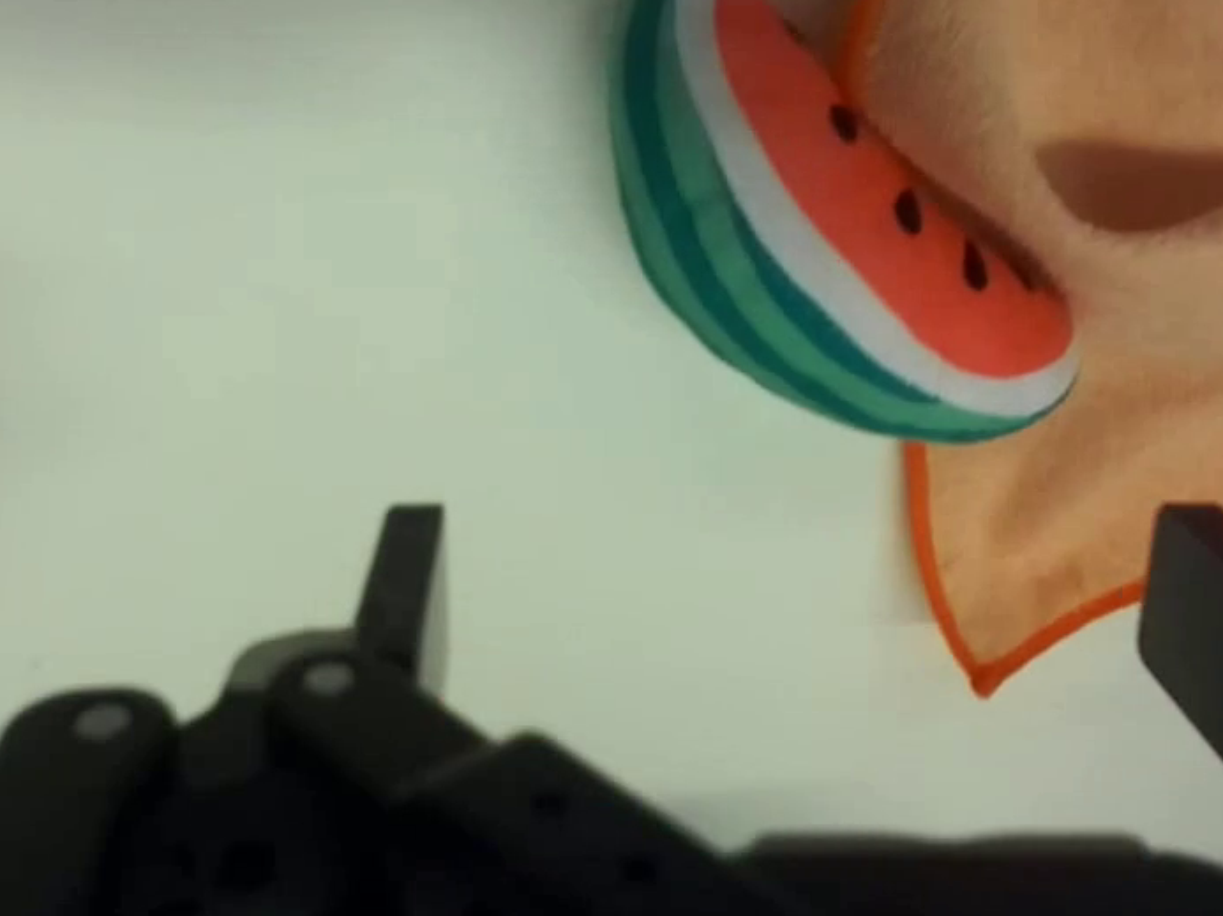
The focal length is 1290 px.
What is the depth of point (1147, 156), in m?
0.27
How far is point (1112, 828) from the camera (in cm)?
40.8
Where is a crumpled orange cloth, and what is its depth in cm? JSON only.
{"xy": [1200, 350], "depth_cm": 28.5}
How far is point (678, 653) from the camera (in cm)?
34.7
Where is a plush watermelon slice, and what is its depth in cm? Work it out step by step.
Position in the image: (874, 217)
Opposite edges: (622, 34), (987, 439)
Size in the image = sqrt((987 - 622)^2 + (439 - 34)^2) = 545 px
Actual size ≈ 10.6 cm
Depth = focal length * actual size / size in the image = 1290 * 10.6 / 545 = 25.1 cm
